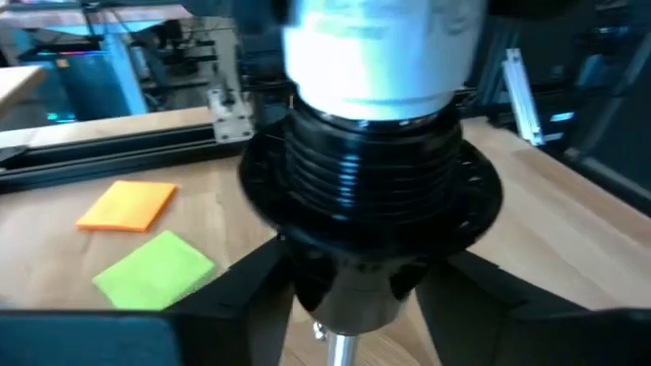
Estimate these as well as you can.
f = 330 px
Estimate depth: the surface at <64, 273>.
~29 cm

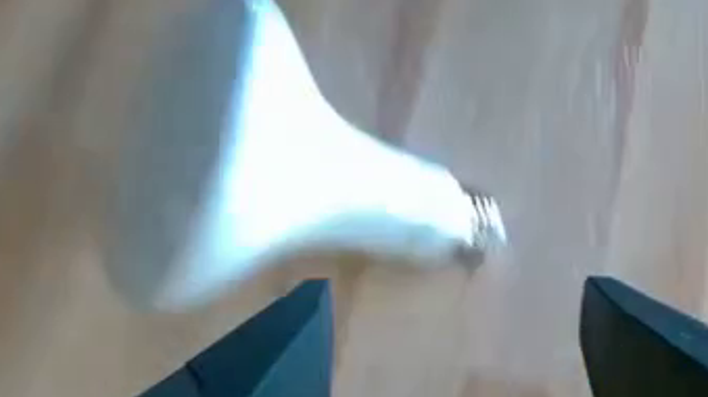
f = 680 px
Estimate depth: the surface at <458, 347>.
~23 cm

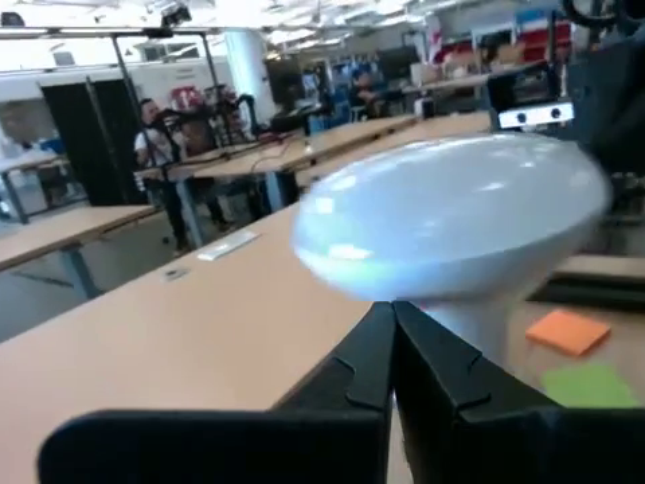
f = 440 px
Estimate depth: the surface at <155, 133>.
~344 cm

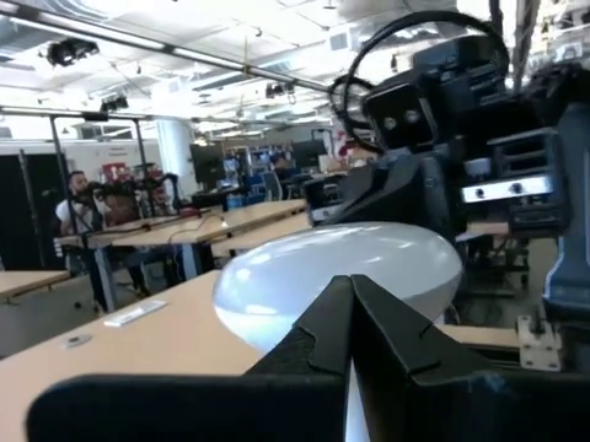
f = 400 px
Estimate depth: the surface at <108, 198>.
~346 cm

